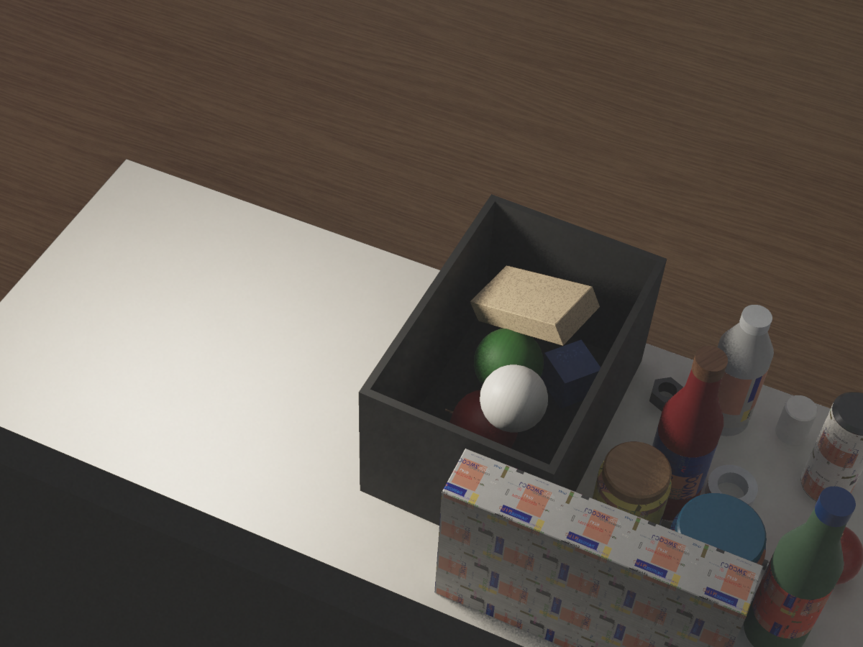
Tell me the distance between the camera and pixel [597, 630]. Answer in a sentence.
That's 1.23 meters.
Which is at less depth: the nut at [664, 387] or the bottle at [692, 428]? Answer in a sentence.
The bottle is closer to the camera.
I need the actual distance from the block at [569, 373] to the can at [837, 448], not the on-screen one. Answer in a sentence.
I'd say 0.29 meters.
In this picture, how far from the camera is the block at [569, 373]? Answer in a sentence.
It's roughly 1.44 meters from the lens.
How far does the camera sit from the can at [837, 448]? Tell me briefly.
Roughly 1.32 meters.
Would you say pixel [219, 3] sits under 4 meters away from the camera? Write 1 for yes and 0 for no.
1
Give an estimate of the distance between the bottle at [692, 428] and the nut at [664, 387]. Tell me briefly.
Somewhere around 0.22 meters.
